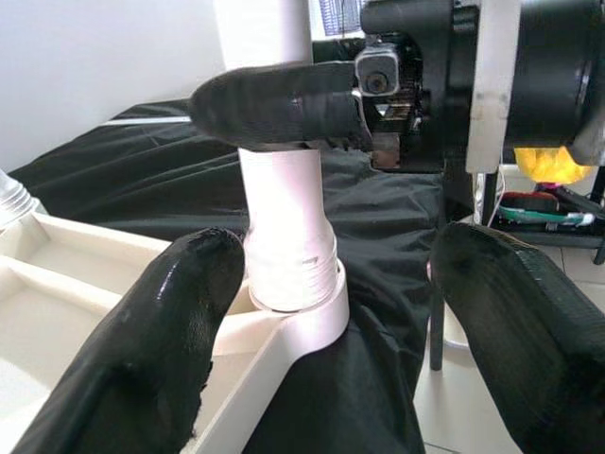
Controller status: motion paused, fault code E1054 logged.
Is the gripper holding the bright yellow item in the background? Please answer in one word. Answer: No
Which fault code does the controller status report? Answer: The controller status reports fault code E1054.
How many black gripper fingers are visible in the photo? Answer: Three black fingers
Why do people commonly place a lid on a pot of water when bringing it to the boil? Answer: A lid traps heat and steam, so the water boils sooner.
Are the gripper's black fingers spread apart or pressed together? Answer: Spread apart
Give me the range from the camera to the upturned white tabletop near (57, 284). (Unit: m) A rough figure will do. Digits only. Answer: 0.26
